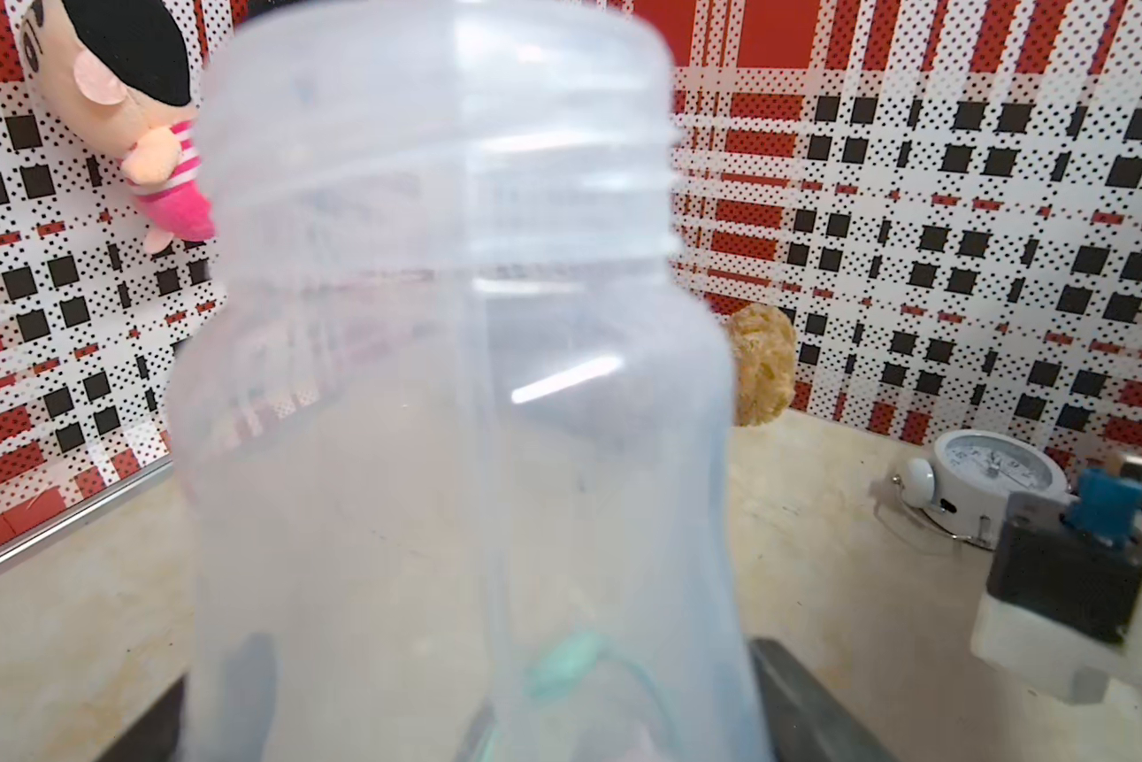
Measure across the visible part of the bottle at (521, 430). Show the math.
True size: about 6.6 cm
Endpoints: (173, 434), (728, 429)
Size in the image = sqrt((728 - 173)^2 + (434 - 429)^2) = 555 px
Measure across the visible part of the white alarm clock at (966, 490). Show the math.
True size: about 9.7 cm
Endpoints: (929, 518), (1029, 445)
Size in the image = sqrt((1029 - 929)^2 + (518 - 445)^2) = 124 px
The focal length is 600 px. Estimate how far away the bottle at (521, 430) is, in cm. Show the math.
Distance = focal length * true size / size in the image = 600 * 6.6 / 555 = 7.1 cm
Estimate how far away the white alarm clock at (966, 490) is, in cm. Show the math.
Distance = focal length * true size / size in the image = 600 * 9.7 / 124 = 46.9 cm
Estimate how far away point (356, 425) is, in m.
0.064
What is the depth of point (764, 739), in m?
0.074
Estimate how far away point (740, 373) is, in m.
0.460
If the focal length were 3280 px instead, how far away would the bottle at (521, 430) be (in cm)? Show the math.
Distance = focal length * true size / size in the image = 3280 * 6.6 / 555 = 39.0 cm
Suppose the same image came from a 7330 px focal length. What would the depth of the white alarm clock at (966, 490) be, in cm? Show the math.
Distance = focal length * true size / size in the image = 7330 * 9.7 / 124 = 573.4 cm
